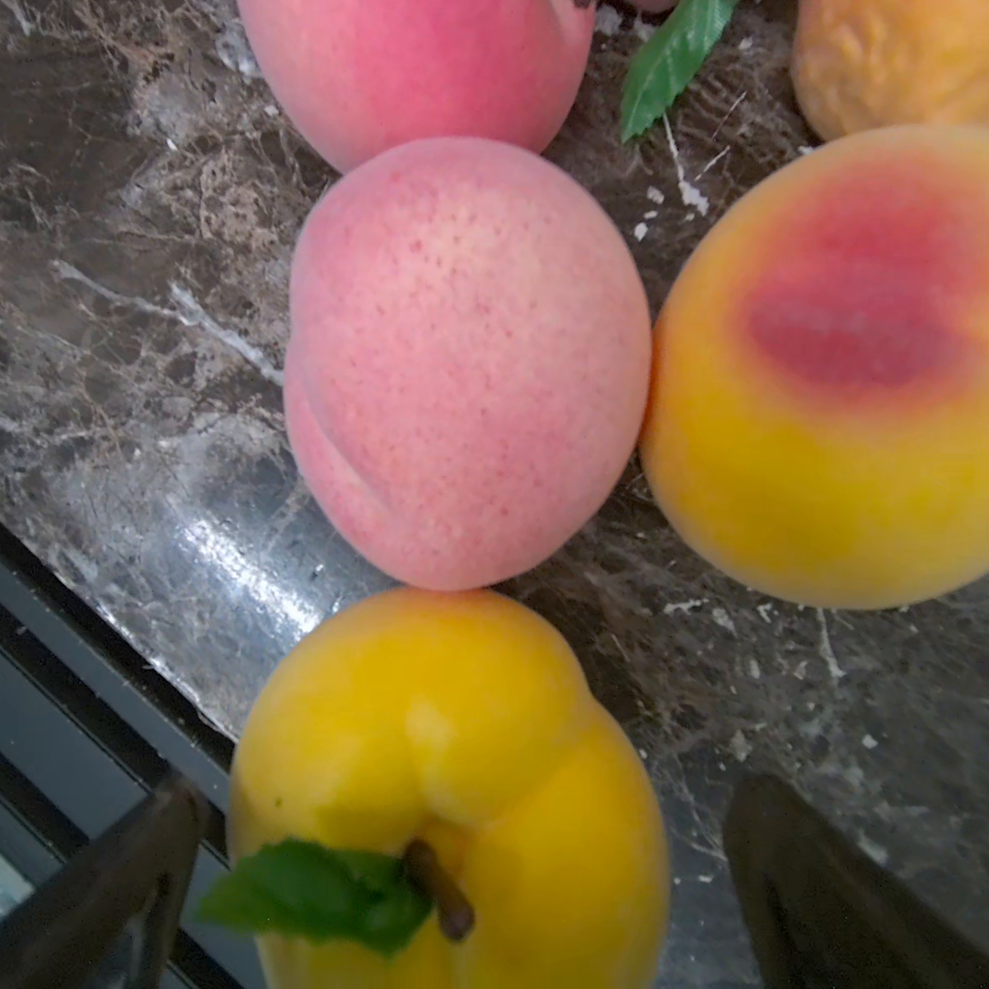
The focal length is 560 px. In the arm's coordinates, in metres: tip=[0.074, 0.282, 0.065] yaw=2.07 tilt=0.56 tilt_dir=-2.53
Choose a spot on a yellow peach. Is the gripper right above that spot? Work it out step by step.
Yellow peach: at (432, 711)
Where the gripper would land: (471, 806)
Gap right in the image ≈ -0.005 m
Gap up in the image ≈ 0.018 m
Image right, in the arm's axes = (cos(yaw), sin(yaw)) = (cos(2.07), sin(2.07)) = (-0.479, 0.878)
Image up, in the arm's axes = (-sin(yaw), cos(yaw)) = (-0.878, -0.479)
Move = gap right × image right + gap up × image up = -0.005 × (-0.479, 0.878) + 0.018 × (-0.878, -0.479) = (-0.013, -0.013) m
New position = tip + move = (0.074, 0.282) + (-0.013, -0.013) = (0.061, 0.269) m
Length of the move = √((-0.013)² + (-0.013)²) = 0.018 m
Lined up (within 0.02 m)? 0.018 < 0.02, so yes
